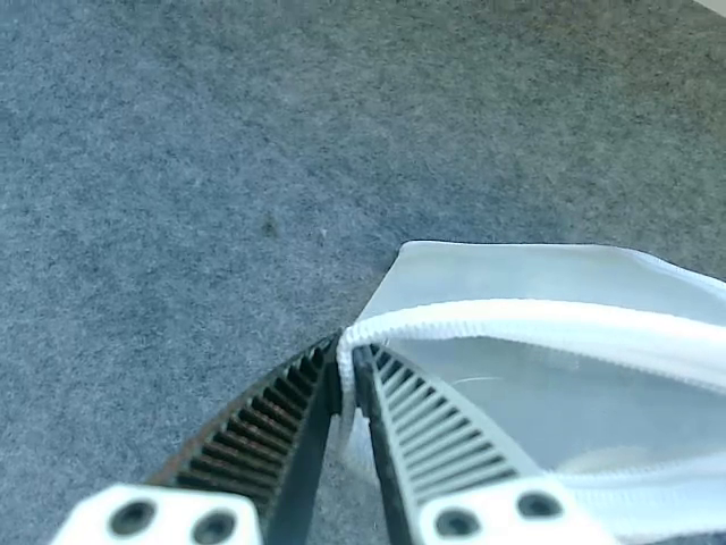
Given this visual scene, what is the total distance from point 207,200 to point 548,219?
21.9 cm

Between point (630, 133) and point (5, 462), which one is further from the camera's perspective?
point (630, 133)

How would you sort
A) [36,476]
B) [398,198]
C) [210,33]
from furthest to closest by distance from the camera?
[210,33], [398,198], [36,476]

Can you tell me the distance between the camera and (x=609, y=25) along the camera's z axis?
0.39m

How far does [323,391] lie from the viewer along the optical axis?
12.0cm

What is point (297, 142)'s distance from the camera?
0.35m

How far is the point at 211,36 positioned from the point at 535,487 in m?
0.39

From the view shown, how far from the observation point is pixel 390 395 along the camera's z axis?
0.11 metres

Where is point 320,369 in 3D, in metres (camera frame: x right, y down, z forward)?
(-0.010, 0.023, 0.124)

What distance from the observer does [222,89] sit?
36.2cm

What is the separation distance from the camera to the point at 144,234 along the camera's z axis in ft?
1.05

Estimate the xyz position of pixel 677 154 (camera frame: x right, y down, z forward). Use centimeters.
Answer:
(21.3, -8.0, 34.8)

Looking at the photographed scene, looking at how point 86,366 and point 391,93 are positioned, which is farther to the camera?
point 391,93

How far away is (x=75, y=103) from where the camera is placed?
0.35 meters

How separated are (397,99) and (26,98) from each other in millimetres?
258

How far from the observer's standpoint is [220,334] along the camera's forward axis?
0.30 metres

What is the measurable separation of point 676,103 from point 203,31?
0.35 m

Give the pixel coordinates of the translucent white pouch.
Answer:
[545,376]
